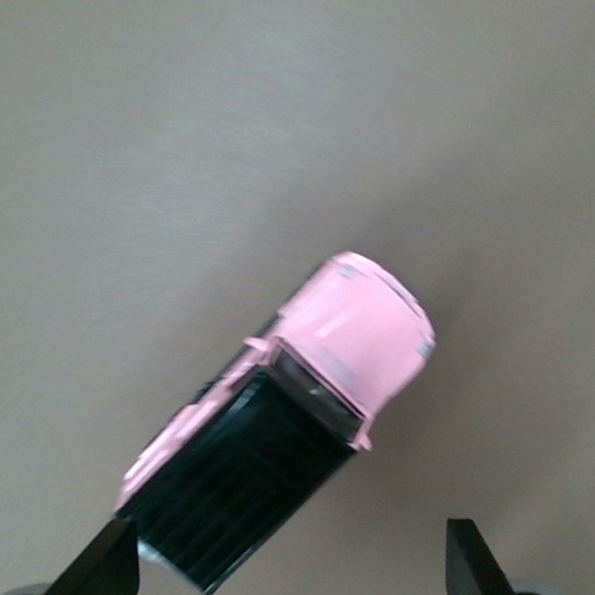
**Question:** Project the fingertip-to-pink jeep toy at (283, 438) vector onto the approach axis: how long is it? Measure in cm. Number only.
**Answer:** 0.7

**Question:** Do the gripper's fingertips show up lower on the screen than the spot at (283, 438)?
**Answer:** yes

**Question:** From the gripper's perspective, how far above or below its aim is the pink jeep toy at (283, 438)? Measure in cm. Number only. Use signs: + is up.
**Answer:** 2.7

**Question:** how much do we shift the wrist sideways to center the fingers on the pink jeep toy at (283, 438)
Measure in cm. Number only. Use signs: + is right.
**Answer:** -0.3

